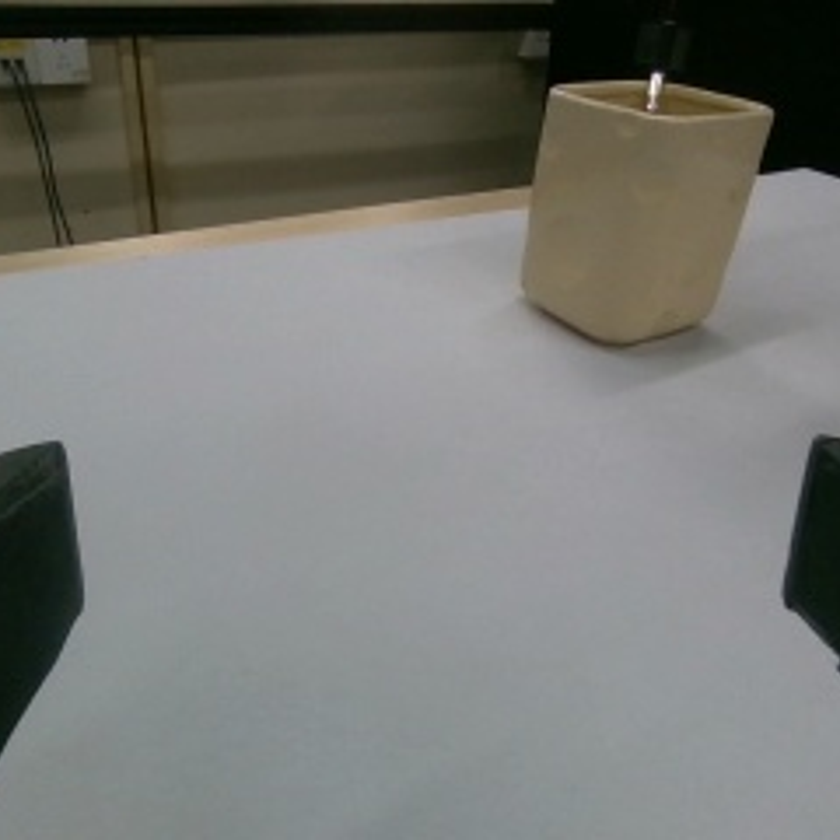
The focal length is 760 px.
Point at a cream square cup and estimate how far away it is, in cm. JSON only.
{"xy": [642, 183], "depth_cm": 32.0}
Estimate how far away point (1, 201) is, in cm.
135.4
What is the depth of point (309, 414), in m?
0.306
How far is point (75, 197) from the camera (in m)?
1.421
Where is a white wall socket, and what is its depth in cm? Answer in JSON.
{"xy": [54, 57], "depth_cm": 127.4}
